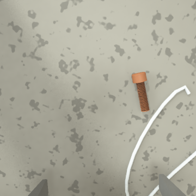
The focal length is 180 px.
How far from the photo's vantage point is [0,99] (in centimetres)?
16.0

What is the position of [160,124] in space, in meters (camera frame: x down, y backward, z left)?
(0.025, -0.166, -0.060)

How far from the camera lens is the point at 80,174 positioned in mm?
173

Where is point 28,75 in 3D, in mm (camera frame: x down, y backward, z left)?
(-19, -158, 61)

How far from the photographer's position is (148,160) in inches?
6.77

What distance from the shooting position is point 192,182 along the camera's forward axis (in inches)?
6.96

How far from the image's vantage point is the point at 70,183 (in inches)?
6.87

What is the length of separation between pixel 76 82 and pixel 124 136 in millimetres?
69

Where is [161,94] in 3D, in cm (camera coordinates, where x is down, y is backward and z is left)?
(-0.3, -16.2, -5.9)

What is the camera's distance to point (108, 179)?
0.175m

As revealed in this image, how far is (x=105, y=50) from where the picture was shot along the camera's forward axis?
15.5 centimetres

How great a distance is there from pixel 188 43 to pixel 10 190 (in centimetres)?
21.8

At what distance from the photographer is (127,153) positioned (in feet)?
0.559

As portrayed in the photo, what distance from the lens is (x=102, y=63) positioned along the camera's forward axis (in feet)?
0.514

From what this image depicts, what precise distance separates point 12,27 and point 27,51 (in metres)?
0.023

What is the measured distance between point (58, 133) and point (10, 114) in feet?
0.151
